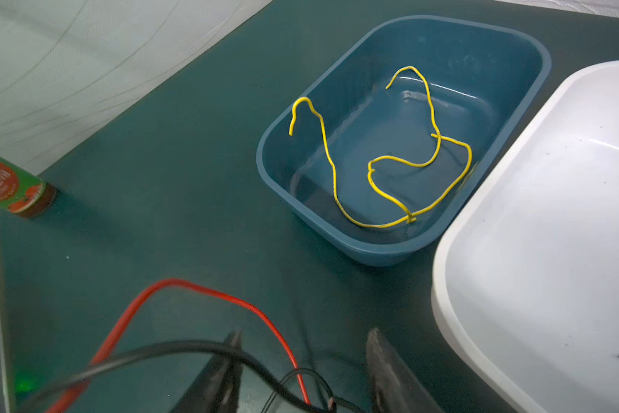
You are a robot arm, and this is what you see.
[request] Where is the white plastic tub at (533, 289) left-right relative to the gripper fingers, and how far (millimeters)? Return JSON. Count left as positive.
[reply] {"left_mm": -168}
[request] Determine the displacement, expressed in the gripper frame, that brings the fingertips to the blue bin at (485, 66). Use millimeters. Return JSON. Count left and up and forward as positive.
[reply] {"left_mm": -185, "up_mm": 97, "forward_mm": 211}
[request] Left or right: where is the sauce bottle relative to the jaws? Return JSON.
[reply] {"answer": "left"}
